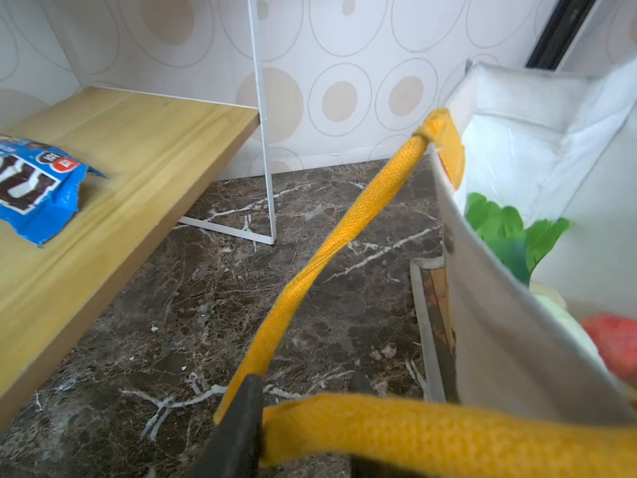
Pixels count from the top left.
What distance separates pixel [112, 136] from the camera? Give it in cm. In camera coordinates, pixel [112, 136] has a depth of 20.5 cm.
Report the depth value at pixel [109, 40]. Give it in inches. Along the camera's viewing axis, pixel [109, 40] is 12.1 in out.
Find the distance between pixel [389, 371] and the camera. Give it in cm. The depth of pixel [389, 371] is 25.8 cm.
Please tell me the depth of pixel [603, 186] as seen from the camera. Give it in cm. The estimated depth of pixel [603, 186] from the camera is 20.8 cm.
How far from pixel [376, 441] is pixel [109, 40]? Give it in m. From pixel [109, 40] to pixel [376, 441] it is 0.451 m.
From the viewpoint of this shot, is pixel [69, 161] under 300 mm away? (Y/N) Y
